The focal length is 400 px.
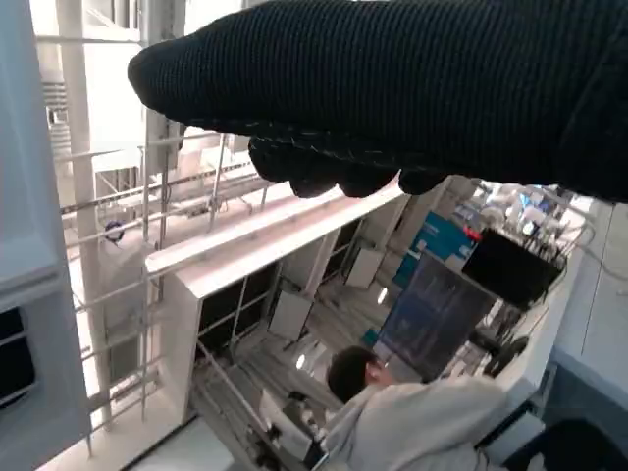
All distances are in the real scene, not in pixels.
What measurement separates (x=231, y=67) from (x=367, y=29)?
25mm

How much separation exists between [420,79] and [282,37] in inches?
0.95

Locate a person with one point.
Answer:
[392,413]

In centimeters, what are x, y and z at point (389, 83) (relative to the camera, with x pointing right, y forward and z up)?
(1.1, 5.9, 2.3)

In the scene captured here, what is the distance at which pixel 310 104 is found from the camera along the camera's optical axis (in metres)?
0.066

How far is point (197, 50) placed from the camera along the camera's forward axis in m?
0.073

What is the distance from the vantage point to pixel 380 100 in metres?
0.061

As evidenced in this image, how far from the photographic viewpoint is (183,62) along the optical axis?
75mm

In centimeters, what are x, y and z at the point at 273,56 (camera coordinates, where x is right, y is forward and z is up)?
(-0.7, 6.6, 3.0)

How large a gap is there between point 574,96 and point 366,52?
29mm

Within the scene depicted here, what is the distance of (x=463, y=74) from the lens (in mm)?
55

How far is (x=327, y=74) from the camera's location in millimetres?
62

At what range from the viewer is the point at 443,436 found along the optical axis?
881 millimetres

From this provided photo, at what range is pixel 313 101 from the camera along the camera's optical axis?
0.214 ft
